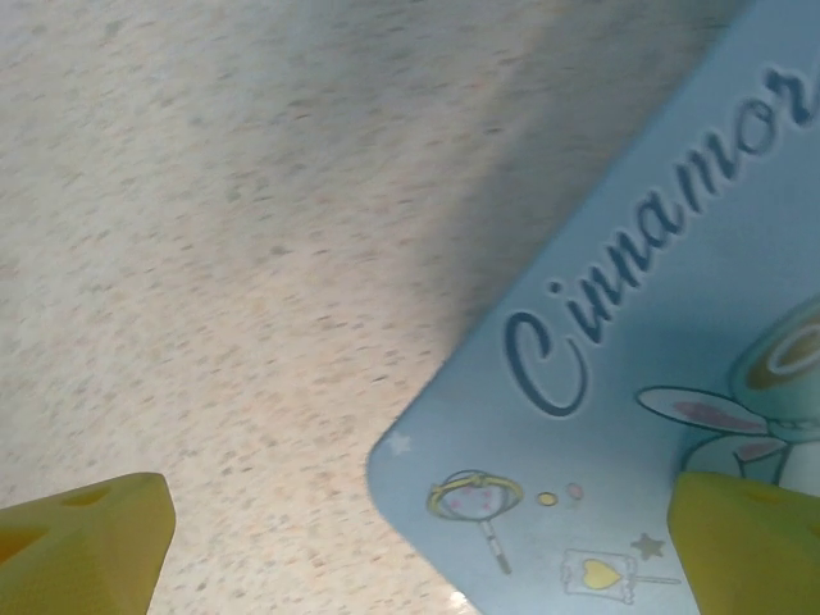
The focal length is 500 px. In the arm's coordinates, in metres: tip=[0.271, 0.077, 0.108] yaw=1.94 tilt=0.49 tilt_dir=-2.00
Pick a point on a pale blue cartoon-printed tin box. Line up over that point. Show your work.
Pale blue cartoon-printed tin box: pixel (650, 351)
Spot straight below the gripper: (441, 470)
Error right in the image ≈ 0.040 m
Error up in the image ≈ 0.028 m
Image right, in the arm's axes = (cos(yaw), sin(yaw)) = (cos(1.94), sin(1.94)) = (-0.361, 0.933)
Image up, in the arm's axes = (-sin(yaw), cos(yaw)) = (-0.933, -0.361)
Move = error right * image right + error up * image up = 0.040 * (-0.361, 0.933) + 0.028 * (-0.933, -0.361) = (-0.041, 0.027) m
Target = tip + move = (0.271, 0.077) + (-0.041, 0.027) = (0.230, 0.104) m
Distance to move = sqrt((-0.041)^2 + 0.027^2) = 0.049 m
Lined up before the move (within 0.02 m)? 0.049 >= 0.02, so no
